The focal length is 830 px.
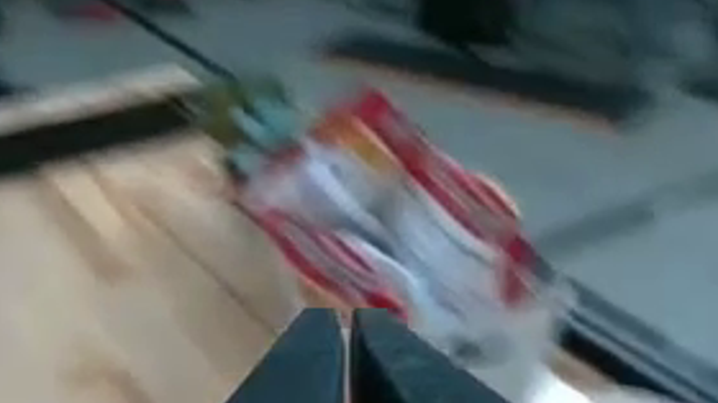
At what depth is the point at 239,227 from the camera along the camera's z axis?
0.641 m

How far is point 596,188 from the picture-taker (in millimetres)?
2515

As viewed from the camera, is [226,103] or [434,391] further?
[226,103]

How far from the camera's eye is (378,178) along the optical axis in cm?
46.2

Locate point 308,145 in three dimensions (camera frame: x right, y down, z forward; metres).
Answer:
(-0.029, -0.031, 0.472)

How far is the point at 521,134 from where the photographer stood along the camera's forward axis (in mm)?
2847

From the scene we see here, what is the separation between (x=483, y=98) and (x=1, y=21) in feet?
6.812

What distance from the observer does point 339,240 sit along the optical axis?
0.446 meters

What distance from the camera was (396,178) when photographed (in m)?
0.462

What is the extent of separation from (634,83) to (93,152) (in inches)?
111.03

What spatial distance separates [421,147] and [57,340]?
255 mm

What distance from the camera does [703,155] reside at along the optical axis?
2.714m

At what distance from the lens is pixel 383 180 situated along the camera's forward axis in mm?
462

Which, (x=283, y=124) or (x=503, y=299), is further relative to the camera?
(x=283, y=124)

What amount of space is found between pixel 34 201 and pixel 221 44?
2870mm

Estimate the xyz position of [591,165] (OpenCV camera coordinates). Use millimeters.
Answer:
(703, -108, 2653)

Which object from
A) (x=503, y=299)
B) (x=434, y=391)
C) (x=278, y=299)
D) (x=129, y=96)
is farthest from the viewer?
(x=129, y=96)

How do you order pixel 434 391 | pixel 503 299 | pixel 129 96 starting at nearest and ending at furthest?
pixel 434 391, pixel 503 299, pixel 129 96

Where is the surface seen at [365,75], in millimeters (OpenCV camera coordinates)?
(16, -482, 3264)

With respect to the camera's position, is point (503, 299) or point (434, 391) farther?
point (503, 299)

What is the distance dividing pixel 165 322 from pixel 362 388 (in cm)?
46.2

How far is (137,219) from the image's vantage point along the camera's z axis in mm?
656

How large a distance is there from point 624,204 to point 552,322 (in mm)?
2123
